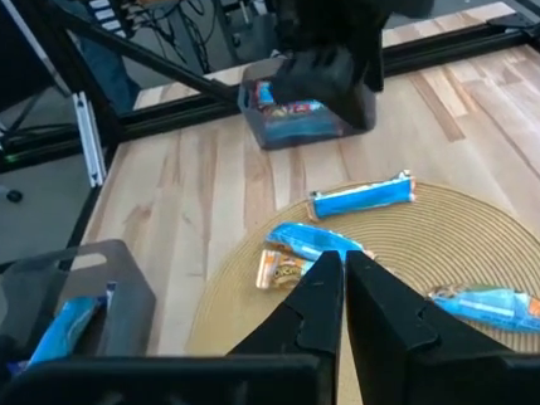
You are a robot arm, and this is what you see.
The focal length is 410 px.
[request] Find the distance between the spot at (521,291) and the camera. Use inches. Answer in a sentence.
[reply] Looking through the camera, the spot at (521,291) is about 13.9 inches away.
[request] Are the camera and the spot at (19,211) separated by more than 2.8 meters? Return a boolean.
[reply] False
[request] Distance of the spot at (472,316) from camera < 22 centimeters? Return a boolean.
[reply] False
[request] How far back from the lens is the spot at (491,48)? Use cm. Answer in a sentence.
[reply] The distance between the lens and the spot at (491,48) is 64.4 centimeters.
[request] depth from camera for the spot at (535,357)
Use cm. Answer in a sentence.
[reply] The spot at (535,357) sits 3.3 centimeters from the camera.
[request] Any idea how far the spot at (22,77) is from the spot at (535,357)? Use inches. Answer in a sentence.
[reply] In the real scene, the spot at (22,77) and the spot at (535,357) are separated by 146.6 inches, point to point.
